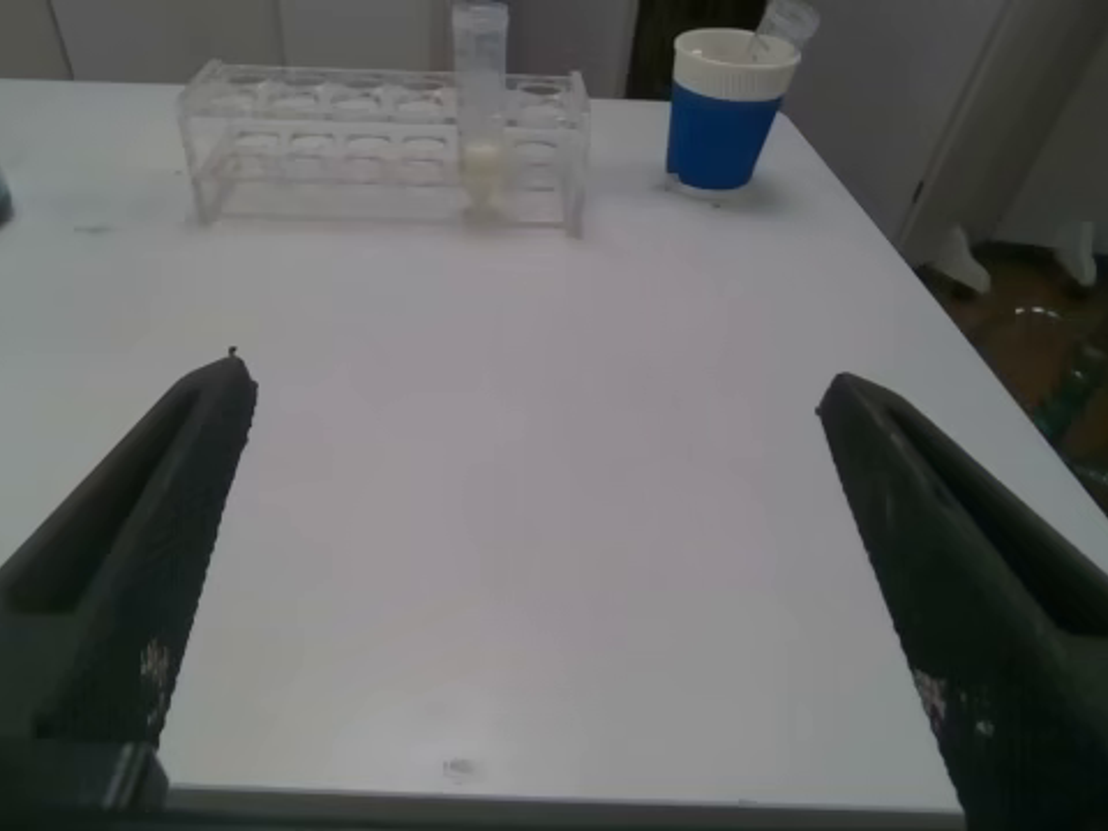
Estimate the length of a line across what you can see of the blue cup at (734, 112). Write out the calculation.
Actual size ≈ 6.3 cm
Opposite edges: (673, 108), (774, 115)
Size in pixels = √((774 − 673)² + (115 − 108)²) = 101 px
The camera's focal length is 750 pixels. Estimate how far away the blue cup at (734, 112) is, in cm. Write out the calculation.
Distance = focal length × actual size ÷ size in pixels = 750 × 6.3 ÷ 101 = 46.8 cm
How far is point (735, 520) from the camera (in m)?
0.29
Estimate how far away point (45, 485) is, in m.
0.30
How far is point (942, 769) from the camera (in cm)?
22.2
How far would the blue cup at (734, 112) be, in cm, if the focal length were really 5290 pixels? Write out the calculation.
Distance = focal length × actual size ÷ size in pixels = 5290 × 6.3 ÷ 101 = 330.0 cm
